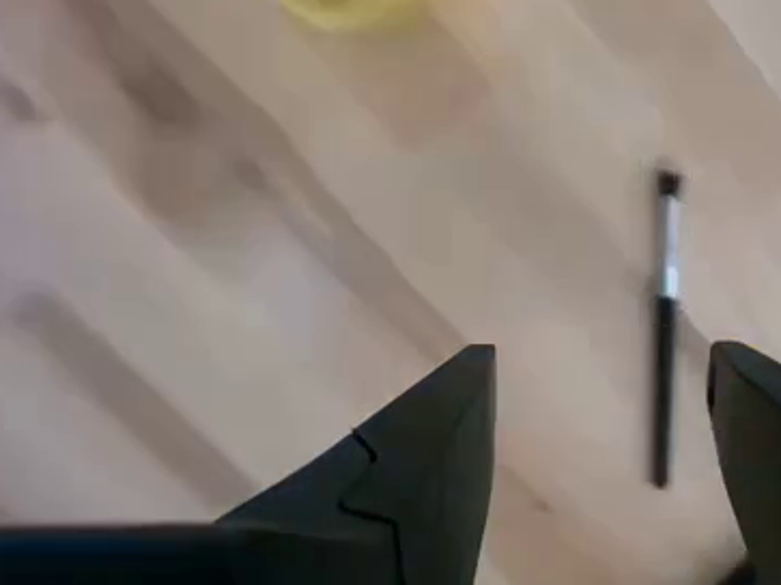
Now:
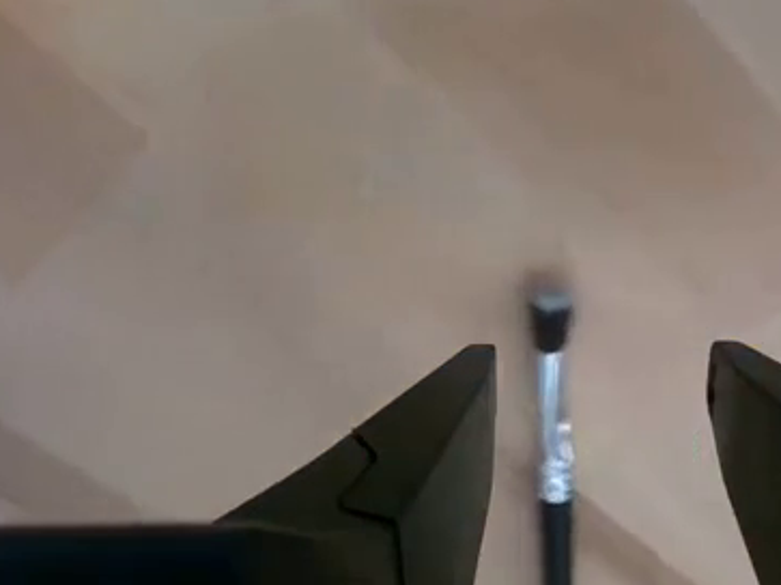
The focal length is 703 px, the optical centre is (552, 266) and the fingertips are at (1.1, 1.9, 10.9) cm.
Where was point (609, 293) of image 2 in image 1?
[698, 171]
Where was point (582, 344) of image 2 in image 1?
[685, 198]
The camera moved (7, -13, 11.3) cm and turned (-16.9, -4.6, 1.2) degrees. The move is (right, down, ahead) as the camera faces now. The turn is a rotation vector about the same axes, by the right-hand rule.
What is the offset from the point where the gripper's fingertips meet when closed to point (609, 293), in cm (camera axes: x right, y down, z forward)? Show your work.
Match in image 1: (698, 171)
Lens distortion: small
With the camera's turn undone = (698, 171) rotated by (16.9, 4.6, -1.2) degrees = (770, -65)
Shift in y = -65 - 293 = -358 px
Pixels from centre = -65 - 266 = -331 px
Depth = (focal length * move down - pixels from centre * move ahead) / shift = (703 * (-13) - (-331) * 11.3) / (-358) = (-9139 - (-3740.3)) / (-358) = -5398.7 / (-358) = 15.1 cm
Right of the camera = (x - centre x) * depth / focal length = (609 - 552) * 15.1 / 703 = 1.2 cm
Down from the camera = (y - centre y) * depth / focal length = (293 - 266) * 15.1 / 703 = 0.6 cm
From the fingertips = (right, down, depth) - fingertips = (1.2, 0.6, 15.1) - (1.1, 1.9, 10.9) = (0.1, -1.3, 4.2) cm
If I closed now, would that point be between the fingertips? no
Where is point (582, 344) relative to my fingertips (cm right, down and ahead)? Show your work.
Match in image 1: (685, 198)
Lens distortion: small
With the camera's turn undone = (685, 198) rotated by (16.9, 4.6, -1.2) degrees = (754, -32)
Shift in y = -32 - 344 = -376 px
Pixels from centre = -32 - 266 = -298 px
Depth = (focal length * move down - pixels from centre * move ahead) / shift = (703 * (-13) - (-298) * 11.3) / (-376) = (-9139 - (-3367.4)) / (-376) = -5771.6 / (-376) = 15.4 cm
Right of the camera = (x - centre x) * depth / focal length = (582 - 552) * 15.4 / 703 = 0.7 cm
Down from the camera = (y - centre y) * depth / focal length = (344 - 266) * 15.4 / 703 = 1.7 cm
From the fingertips = (right, down, depth) - fingertips = (0.7, 1.7, 15.4) - (1.1, 1.9, 10.9) = (-0.4, -0.2, 4.5) cm
If I closed now, would that point be between the fingertips? no
